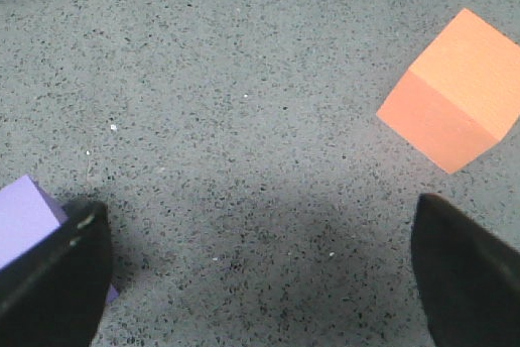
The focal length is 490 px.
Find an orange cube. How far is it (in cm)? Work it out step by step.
Position in the image: (464, 92)
Edges: (420, 150), (505, 36)
Apparent size = √((505 − 420)² + (150 − 36)²) = 142 px
True size ≈ 8.3 cm
Depth = focal length × true size / apparent size = 490 × 8.3 / 142 = 28.6 cm
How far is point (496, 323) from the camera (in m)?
0.08
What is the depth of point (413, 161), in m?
0.31
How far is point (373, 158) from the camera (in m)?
0.31
